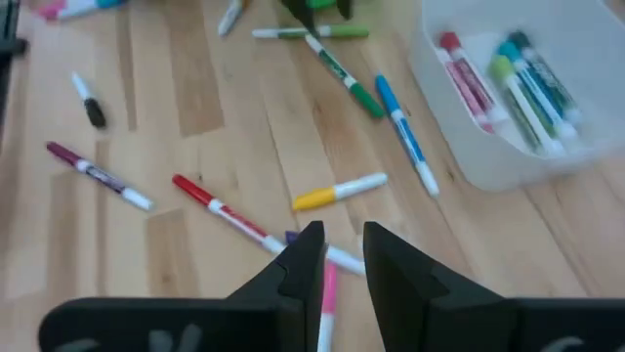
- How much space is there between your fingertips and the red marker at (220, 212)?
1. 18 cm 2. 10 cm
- 1. 18 cm
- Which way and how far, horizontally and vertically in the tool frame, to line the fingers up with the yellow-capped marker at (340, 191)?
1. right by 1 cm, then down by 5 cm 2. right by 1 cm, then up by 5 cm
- 1. right by 1 cm, then down by 5 cm
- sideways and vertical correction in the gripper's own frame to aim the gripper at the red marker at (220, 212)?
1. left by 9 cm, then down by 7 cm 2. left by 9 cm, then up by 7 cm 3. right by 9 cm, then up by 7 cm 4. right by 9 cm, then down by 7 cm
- 1. left by 9 cm, then down by 7 cm
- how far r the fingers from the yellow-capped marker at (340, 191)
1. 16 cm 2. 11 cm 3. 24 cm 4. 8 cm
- 1. 16 cm
